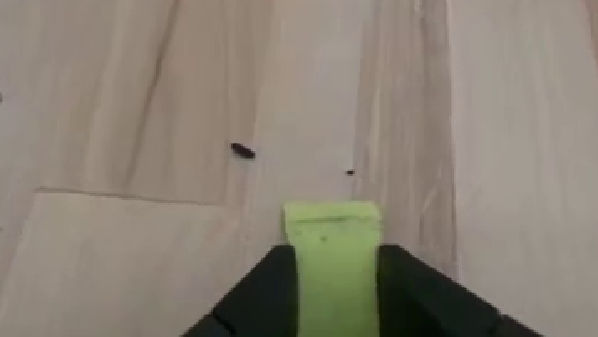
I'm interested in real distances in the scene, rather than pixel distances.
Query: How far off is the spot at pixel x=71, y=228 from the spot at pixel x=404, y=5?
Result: 3.9 inches
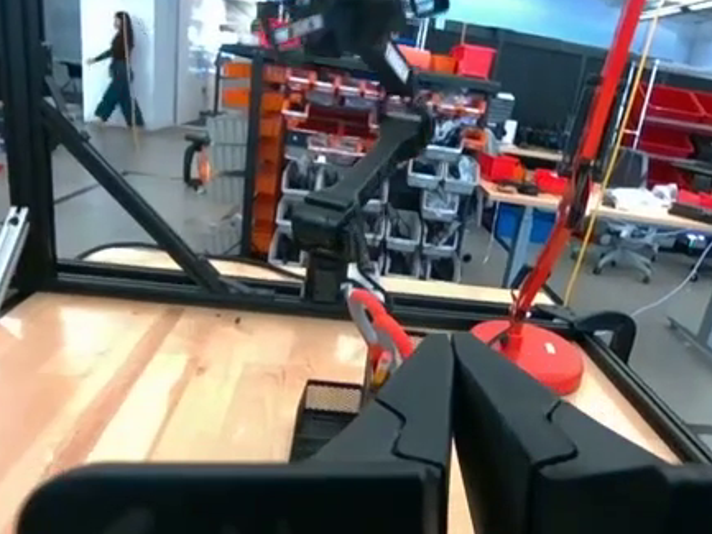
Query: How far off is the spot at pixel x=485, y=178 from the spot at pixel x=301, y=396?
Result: 81.7 inches
